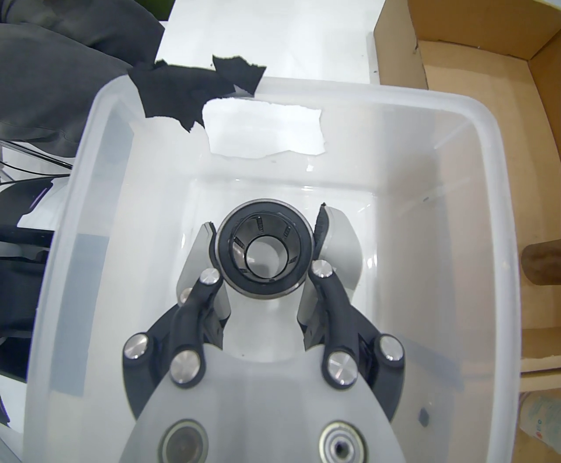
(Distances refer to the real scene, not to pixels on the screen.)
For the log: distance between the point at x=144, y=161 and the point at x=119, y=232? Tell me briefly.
It's about 0.050 meters.

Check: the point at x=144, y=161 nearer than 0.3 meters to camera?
yes

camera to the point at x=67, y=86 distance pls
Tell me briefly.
About 0.286 meters from the camera.

